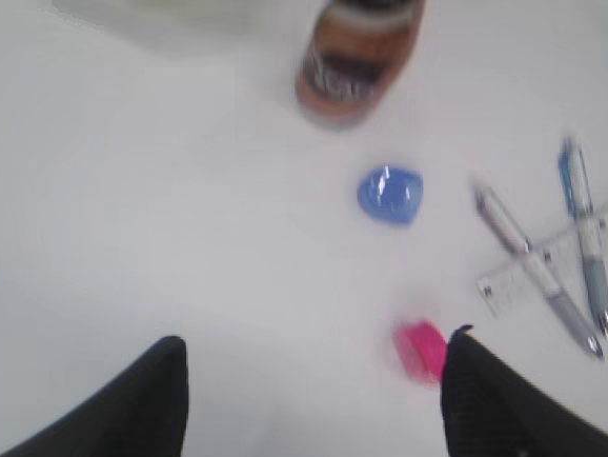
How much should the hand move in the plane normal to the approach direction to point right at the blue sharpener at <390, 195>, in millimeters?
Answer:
Right: 49 mm, then down: 21 mm.
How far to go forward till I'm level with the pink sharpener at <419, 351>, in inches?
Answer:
5.8 in.
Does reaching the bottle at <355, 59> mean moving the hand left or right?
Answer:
Right.
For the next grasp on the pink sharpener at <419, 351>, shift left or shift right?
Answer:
Right.
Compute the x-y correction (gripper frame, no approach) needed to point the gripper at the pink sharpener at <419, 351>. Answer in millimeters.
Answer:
Right: 60 mm, then down: 92 mm.
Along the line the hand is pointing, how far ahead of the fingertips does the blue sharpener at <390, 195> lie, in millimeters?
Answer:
212 mm.
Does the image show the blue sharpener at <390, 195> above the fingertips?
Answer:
Yes.
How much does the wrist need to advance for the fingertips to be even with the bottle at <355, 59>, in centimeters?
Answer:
17.9 cm.
